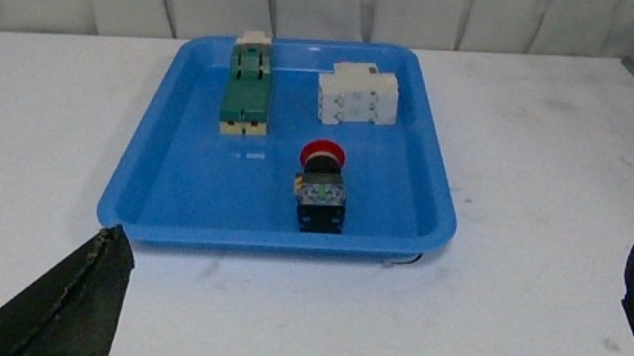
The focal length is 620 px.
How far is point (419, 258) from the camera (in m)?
0.46
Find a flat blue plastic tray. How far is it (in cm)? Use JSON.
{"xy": [206, 189], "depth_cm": 50.9}
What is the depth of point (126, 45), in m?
0.74
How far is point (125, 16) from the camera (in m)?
0.72
